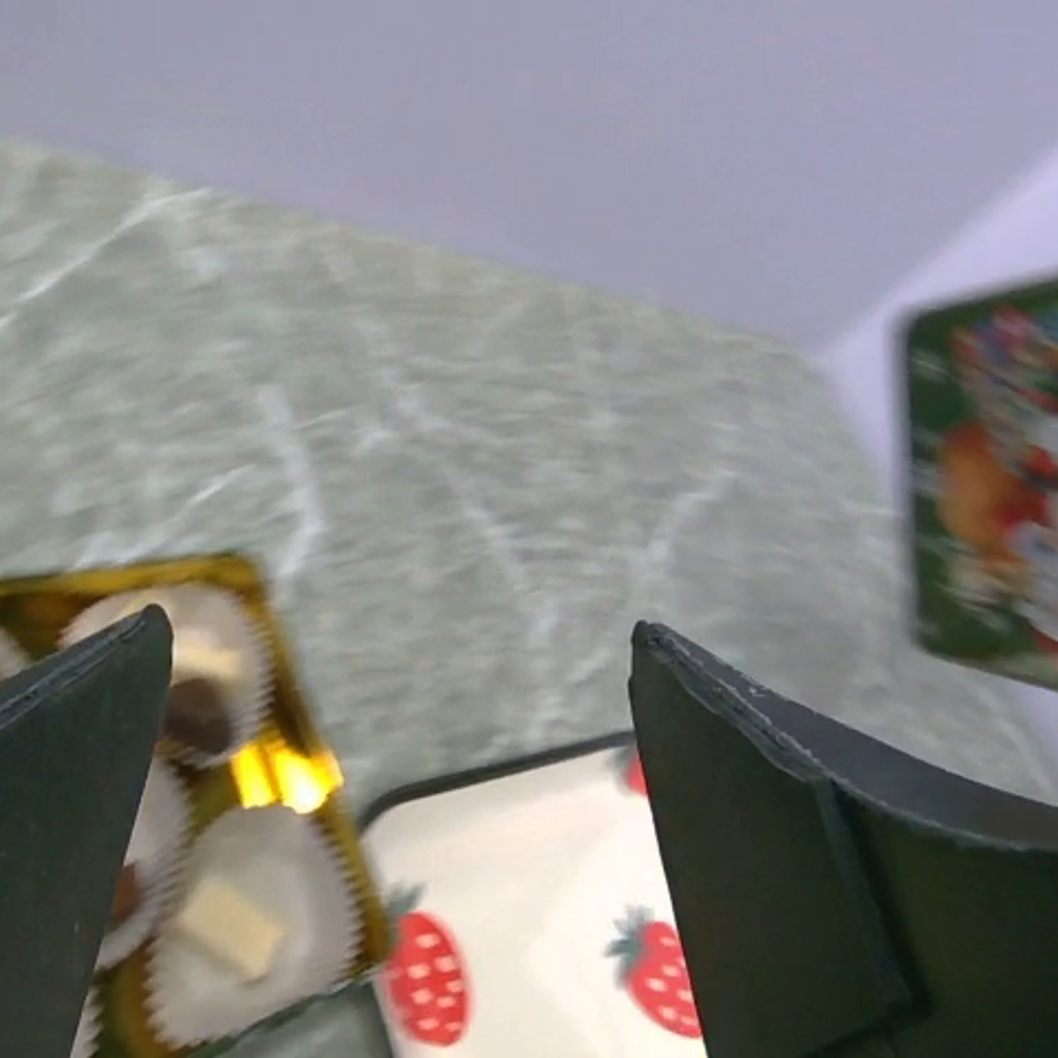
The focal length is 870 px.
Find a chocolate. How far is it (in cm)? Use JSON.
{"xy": [197, 717], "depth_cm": 33.9}
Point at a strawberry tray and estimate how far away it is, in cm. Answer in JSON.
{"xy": [519, 876], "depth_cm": 39.8}
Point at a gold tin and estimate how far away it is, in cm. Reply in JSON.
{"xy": [285, 765], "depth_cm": 34.4}
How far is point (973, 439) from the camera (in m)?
0.38
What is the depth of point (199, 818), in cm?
31.8
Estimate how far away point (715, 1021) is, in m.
0.10
